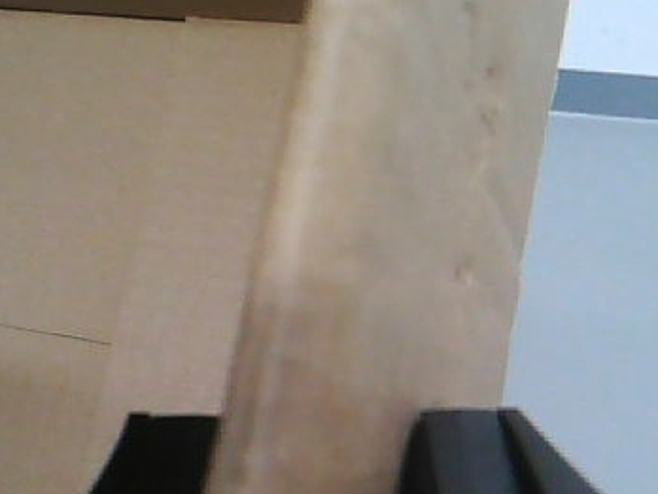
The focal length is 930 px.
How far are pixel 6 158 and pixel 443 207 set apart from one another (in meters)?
0.30

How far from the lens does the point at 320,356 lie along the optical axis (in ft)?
0.27

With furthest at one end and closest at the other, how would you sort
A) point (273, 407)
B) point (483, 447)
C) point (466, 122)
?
point (466, 122)
point (483, 447)
point (273, 407)

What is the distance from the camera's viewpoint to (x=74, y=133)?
1.243ft

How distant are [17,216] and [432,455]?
1.017 ft

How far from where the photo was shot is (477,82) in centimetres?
13.4

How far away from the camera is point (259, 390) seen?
0.08m

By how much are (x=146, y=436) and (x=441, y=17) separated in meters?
0.06

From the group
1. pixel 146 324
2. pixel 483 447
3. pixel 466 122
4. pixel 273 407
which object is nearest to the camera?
pixel 273 407

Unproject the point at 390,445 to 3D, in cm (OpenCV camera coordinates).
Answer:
(0.6, 2.1, 10.1)

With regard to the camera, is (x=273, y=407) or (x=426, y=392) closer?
(x=273, y=407)

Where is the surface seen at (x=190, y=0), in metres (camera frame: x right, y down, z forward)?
(-0.053, -0.094, 0.357)

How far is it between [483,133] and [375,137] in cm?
5.5

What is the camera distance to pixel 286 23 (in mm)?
356

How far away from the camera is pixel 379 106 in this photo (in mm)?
92

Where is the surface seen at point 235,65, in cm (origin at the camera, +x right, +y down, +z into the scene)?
(-3.6, -7.0, 36.0)

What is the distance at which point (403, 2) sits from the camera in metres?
0.10

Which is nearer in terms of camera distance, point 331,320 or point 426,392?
point 331,320

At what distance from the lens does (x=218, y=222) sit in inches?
13.65

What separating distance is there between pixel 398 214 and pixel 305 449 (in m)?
0.03

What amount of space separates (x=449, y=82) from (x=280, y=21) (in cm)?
24.9

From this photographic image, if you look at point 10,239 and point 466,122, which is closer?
point 466,122

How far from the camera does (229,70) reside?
1.182 feet
